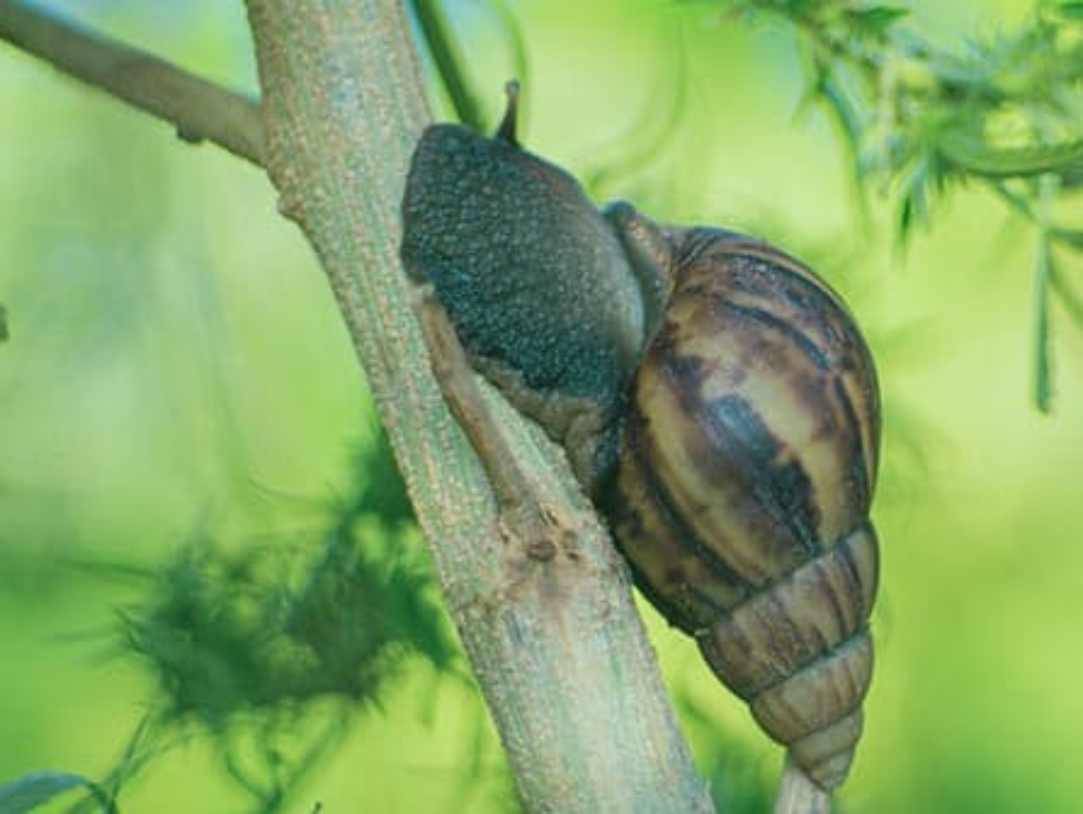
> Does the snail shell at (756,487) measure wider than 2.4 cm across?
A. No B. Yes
B
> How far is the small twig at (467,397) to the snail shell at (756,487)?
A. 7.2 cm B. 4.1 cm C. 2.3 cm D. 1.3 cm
A
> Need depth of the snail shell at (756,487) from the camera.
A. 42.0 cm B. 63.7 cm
A
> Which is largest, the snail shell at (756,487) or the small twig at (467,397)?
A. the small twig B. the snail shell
B
